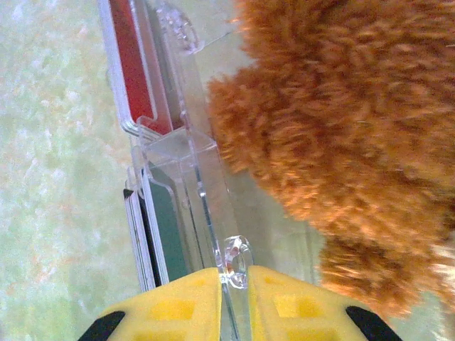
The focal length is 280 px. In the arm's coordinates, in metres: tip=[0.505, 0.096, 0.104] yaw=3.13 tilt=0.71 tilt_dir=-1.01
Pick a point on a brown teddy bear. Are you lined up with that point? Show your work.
Brown teddy bear: at (338, 117)
Where the gripper would land if it went straight down: (294, 246)
Gap right in the picture ≈ 0.036 m
Gap up in the picture ≈ 0.050 m
Picture right, in the arm's axes = (cos(yaw), sin(yaw)) = (cos(3.13), sin(3.13)) = (-1.000, 0.012)
Picture up, in the arm's axes = (-sin(yaw), cos(yaw)) = (-0.012, -1.000)
Move = gap right × picture right + gap up × picture up = 0.036 × (-1.000, 0.012) + 0.050 × (-0.012, -1.000) = (-0.037, -0.050) m
Goal = tip + move = (0.505, 0.096) + (-0.037, -0.050) = (0.468, 0.046) m
Distance to move = √((-0.037)² + (-0.050)²) = 0.062 m
Lined up (within 0.02 m)? 0.062 ≥ 0.02, so no
